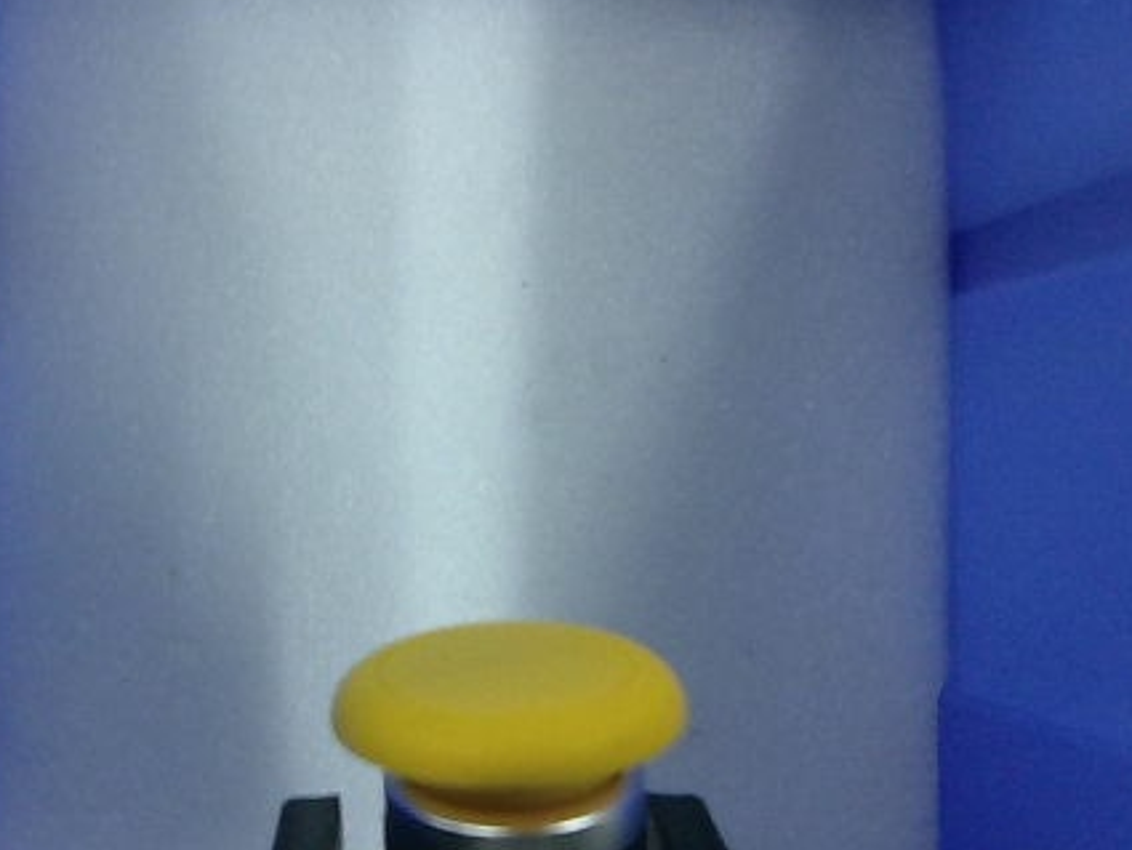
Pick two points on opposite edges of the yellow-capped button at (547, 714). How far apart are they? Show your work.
Physical size ≈ 4.1 cm
Opposite edges: (337, 724), (685, 708)
Size in the image = √((685 - 337)² + (724 - 708)²) = 348 px
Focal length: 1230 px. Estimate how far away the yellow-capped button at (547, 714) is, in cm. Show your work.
Depth = focal length × physical size / size in the image = 1230 × 4.1 / 348 = 14.5 cm
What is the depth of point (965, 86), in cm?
22.6
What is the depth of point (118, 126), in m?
0.218
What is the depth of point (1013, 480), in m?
0.210
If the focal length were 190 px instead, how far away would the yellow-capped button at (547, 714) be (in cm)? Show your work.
Depth = focal length × physical size / size in the image = 190 × 4.1 / 348 = 2.2 cm
